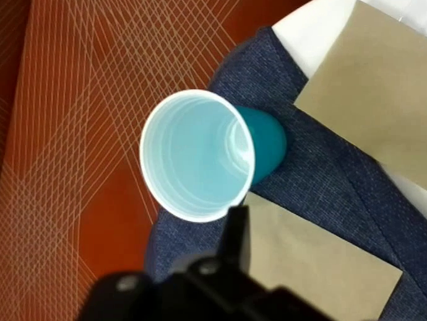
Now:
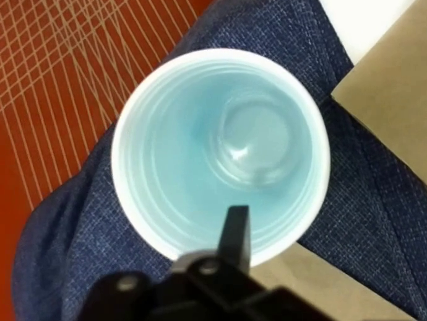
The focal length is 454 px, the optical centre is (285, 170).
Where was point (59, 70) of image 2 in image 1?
hidden
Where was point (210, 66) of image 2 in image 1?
[187, 100]
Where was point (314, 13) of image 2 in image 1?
[276, 51]
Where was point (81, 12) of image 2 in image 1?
[167, 74]
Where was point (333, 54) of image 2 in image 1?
[293, 76]
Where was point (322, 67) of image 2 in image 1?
[289, 86]
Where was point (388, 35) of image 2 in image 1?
[329, 55]
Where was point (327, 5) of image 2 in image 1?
[286, 43]
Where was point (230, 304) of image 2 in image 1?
on the gripper
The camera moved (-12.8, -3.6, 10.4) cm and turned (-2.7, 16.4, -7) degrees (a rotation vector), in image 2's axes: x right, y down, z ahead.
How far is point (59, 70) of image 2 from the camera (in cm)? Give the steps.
Match in image 1: hidden, so can't triangulate
Depth by eye ≈ 57.9 cm
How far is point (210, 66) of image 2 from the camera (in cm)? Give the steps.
Match in image 1: (187, 100)
Lens distortion: small
Without the rotation = (187, 100) rotated by (2.7, -16.4, 7) degrees = (49, 47)
Disparity in x = 49 - 210 = -161 px
Pixels from centre = 49 - 285 = -236 px
Depth = (focal length × move right - pixels from centre × move ahead) / disparity = (454 × (-12.8) - (-236) × 10.4) / (-161) = (-5811.2 - (-2454.4)) / (-161) = -3356.8 / (-161) = 20.8 cm
